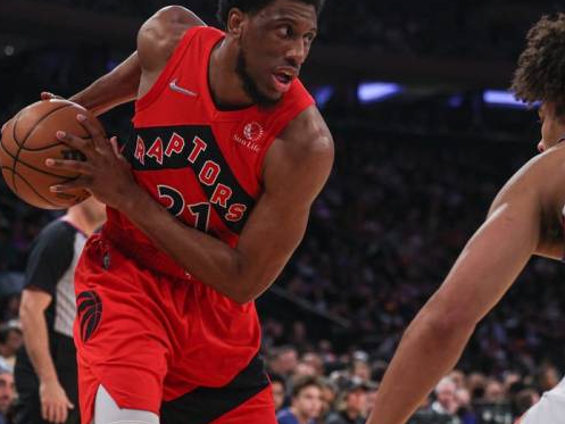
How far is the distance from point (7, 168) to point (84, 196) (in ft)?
0.93

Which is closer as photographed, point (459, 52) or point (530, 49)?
point (530, 49)

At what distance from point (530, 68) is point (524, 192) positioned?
1.39ft

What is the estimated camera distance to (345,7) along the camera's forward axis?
27.7 meters

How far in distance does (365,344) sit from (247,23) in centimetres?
1502

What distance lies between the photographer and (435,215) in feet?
82.6

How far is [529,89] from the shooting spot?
9.27ft

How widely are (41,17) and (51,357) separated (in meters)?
16.6

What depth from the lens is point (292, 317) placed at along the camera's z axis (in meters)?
18.7

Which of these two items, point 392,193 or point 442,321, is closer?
point 442,321

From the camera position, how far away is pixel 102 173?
11.9 ft

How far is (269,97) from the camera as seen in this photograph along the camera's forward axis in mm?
3660

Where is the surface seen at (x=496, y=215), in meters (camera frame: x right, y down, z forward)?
(0.48, 0.01, 2.55)

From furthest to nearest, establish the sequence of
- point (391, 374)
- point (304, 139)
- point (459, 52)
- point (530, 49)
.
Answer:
point (459, 52) > point (304, 139) > point (530, 49) > point (391, 374)

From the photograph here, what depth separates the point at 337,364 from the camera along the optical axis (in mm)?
12709

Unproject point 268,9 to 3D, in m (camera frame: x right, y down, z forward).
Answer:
(-0.04, -0.64, 3.65)

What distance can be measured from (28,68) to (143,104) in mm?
19528

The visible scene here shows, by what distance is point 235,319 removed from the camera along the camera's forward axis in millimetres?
3815

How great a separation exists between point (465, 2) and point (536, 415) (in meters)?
28.4

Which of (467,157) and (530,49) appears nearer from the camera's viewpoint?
(530,49)

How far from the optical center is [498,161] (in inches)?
1102

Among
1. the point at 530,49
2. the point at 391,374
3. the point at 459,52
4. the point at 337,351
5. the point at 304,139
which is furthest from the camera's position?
the point at 459,52

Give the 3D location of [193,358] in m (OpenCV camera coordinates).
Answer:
(-0.29, 0.47, 3.71)
